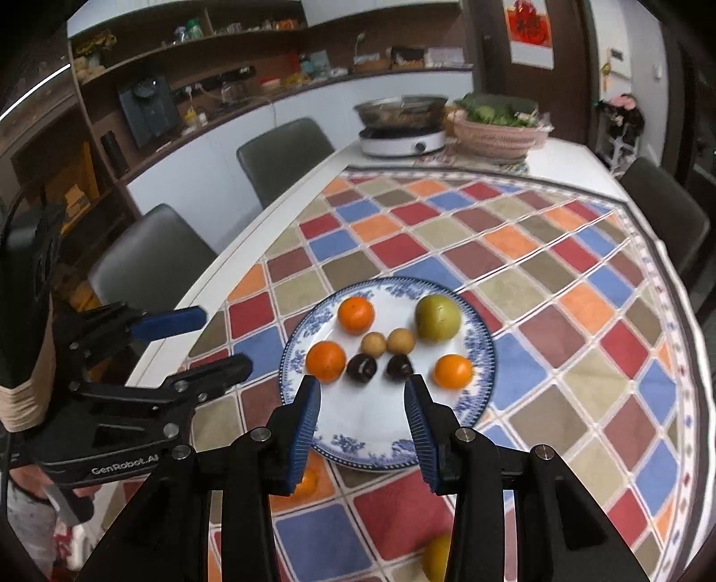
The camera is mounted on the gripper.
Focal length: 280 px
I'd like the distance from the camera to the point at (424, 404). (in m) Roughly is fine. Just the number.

0.09

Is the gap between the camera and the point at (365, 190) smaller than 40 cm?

No

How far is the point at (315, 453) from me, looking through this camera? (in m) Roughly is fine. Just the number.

0.23

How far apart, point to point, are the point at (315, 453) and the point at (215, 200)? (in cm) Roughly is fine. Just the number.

105

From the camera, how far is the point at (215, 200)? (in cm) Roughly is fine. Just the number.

93

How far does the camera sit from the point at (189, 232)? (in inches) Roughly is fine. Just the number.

28

